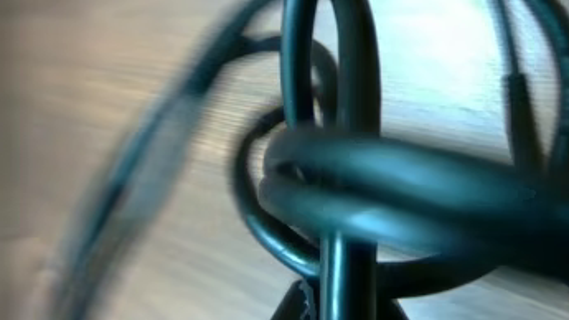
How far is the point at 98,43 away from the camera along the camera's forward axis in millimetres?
513

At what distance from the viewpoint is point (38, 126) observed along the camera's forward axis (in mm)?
665

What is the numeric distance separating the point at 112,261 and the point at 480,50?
428mm

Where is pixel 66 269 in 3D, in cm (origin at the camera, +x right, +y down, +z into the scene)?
(-24.0, 12.0, 64.0)

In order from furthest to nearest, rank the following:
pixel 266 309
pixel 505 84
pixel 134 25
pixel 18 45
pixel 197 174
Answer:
pixel 18 45, pixel 134 25, pixel 197 174, pixel 266 309, pixel 505 84

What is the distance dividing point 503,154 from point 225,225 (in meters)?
0.217

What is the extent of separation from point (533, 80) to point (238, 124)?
7.98 inches

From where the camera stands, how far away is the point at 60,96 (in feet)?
1.976

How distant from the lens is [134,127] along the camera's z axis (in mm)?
471

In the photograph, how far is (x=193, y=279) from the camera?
0.423 metres

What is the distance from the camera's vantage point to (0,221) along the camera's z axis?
813 millimetres

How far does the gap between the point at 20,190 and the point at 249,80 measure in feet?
1.727

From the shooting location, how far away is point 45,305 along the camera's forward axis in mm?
715

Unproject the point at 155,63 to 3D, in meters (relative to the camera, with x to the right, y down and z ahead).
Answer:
(-0.100, -0.077, 0.432)

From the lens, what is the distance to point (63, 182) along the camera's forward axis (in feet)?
2.033

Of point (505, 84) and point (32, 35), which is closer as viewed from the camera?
point (505, 84)

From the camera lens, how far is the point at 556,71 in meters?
0.182

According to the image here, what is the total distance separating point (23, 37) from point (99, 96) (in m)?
0.229

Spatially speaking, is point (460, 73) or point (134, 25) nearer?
point (460, 73)

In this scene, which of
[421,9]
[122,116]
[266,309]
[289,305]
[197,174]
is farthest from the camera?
[122,116]

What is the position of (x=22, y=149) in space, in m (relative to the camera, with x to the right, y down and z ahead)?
(-0.332, -0.016, 0.725)

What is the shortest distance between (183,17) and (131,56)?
3.61 inches
